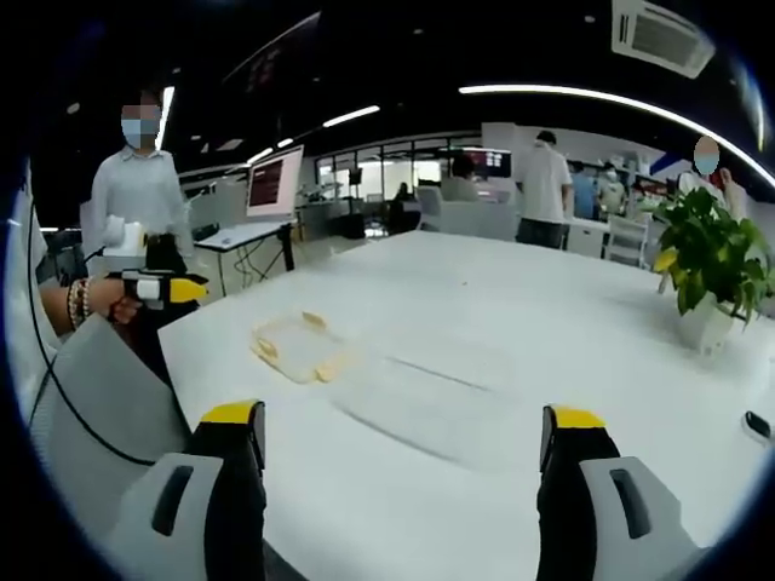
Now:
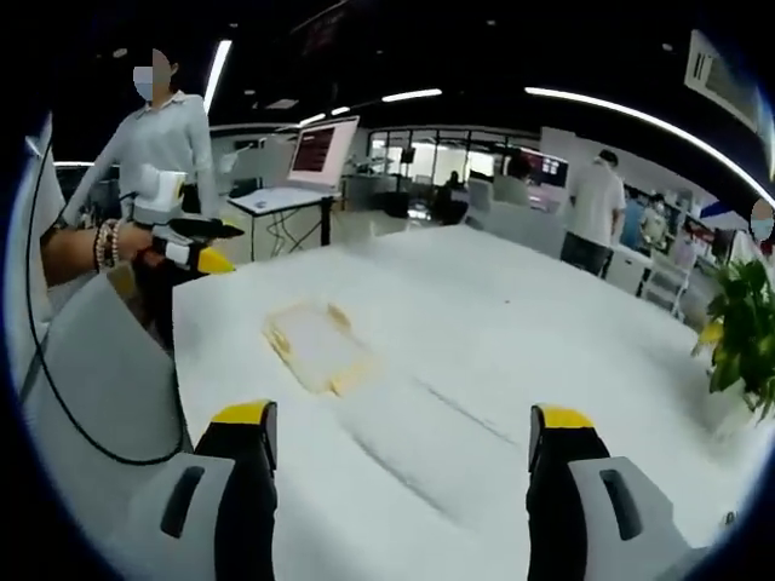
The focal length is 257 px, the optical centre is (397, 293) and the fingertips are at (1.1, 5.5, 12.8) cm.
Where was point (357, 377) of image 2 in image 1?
[341, 365]
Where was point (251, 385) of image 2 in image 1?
[243, 391]
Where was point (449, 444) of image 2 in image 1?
[439, 404]
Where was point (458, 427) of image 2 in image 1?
[444, 389]
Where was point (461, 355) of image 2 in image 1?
[434, 333]
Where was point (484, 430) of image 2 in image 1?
[474, 389]
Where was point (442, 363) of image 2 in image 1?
[416, 342]
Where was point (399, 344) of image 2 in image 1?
[372, 333]
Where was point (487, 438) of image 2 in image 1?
[475, 394]
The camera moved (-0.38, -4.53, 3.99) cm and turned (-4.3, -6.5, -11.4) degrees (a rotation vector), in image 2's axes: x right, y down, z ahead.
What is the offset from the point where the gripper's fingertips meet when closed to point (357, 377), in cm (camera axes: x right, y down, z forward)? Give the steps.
Match in image 1: (341, 365)
Lens distortion: small
With the camera's turn undone = (341, 365) rotated by (4.3, 6.5, 11.4) degrees = (361, 334)
Parallax in y = 334 - 377 = -43 px
Pixels from centre = 334 - 293 = 41 px
Depth = (focal length * move down - pixels from centre * move ahead) / parallax = (257 * (-4.53) - 41 * 3.99) / (-43) = (-1164.21 - 163.59) / (-43) = -1327.8 / (-43) = 30.9 cm
Right of the camera ≈ -5.0 cm
Down from the camera ≈ 10.6 cm
Offset = (right, down, depth) - fingertips = (-5.0, 10.6, 30.9) - (1.1, 5.5, 12.8) = (-6.1, 5.1, 18.1) cm
Would closing now pinch that exact spot? no
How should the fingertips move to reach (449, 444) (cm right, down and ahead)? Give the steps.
Match in image 1: (439, 404)
Lens distortion: too large to triangulate
Depth by eye ≈ 22.6 cm
Right of the camera ≈ 5.4 cm
Down from the camera ≈ 15.5 cm
Offset = (right, down, depth) - fingertips = (5.4, 15.5, 22.6) - (1.1, 5.5, 12.8) = (4.3, 10.0, 9.8) cm
Would closing now pinch that exact spot? no
